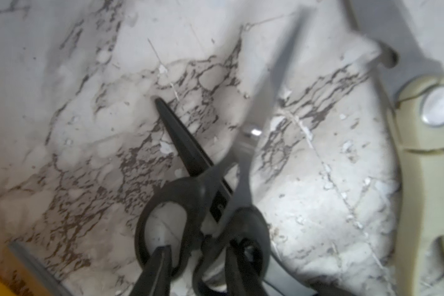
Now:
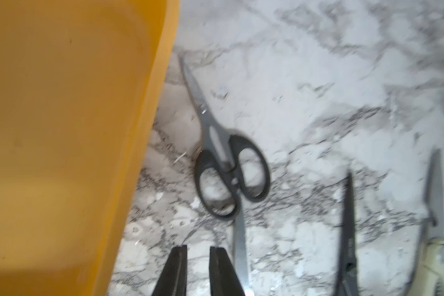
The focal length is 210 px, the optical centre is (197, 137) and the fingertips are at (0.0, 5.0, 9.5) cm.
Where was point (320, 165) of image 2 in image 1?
[106, 121]
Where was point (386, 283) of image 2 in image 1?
[350, 215]
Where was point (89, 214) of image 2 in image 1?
out of view
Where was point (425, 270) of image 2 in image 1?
[411, 156]
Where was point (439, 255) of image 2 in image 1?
[425, 115]
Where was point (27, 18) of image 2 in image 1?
out of view
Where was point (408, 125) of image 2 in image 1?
out of view
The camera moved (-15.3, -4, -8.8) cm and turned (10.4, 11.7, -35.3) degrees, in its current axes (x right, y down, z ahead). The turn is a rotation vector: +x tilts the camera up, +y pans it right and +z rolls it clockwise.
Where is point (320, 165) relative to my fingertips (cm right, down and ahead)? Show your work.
In image 1: (106, 121)
Lens distortion: small
Without the rotation = (106, 121) rotated by (-10.4, -11.7, 35.3) degrees = (73, 90)
Disparity in x = 73 - 320 = -247 px
Pixels from centre = 73 - 197 = -124 px
Depth = (focal length * move right - pixels from centre * move ahead) / disparity = (210 * (-15.3) - (-124) * (-8.8)) / (-247) = (-3213 - 1091.2) / (-247) = -4304.2 / (-247) = 17.4 cm
Right of the camera: about 10.2 cm
Down from the camera: about 2.1 cm
From the fingertips = (right, down, depth) - fingertips = (10.2, 2.1, 17.4) - (0.0, 5.0, 9.5) = (10.2, -2.9, 7.9) cm
Between the fingers? no
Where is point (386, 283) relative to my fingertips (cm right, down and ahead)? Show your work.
In image 1: (350, 215)
Lens distortion: small
Without the rotation = (350, 215) rotated by (-10.4, -11.7, 35.3) degrees = (225, 316)
Disparity in x = 225 - 386 = -161 px
Pixels from centre = 225 - 197 = 28 px
Depth = (focal length * move right - pixels from centre * move ahead) / disparity = (210 * (-15.3) - 28 * (-8.8)) / (-161) = (-3213 - (-246.4)) / (-161) = -2966.6 / (-161) = 18.4 cm
Right of the camera: about 16.6 cm
Down from the camera: about 11.9 cm
From the fingertips = (right, down, depth) - fingertips = (16.6, 11.9, 18.4) - (0.0, 5.0, 9.5) = (16.6, 6.9, 8.9) cm
Between the fingers? no
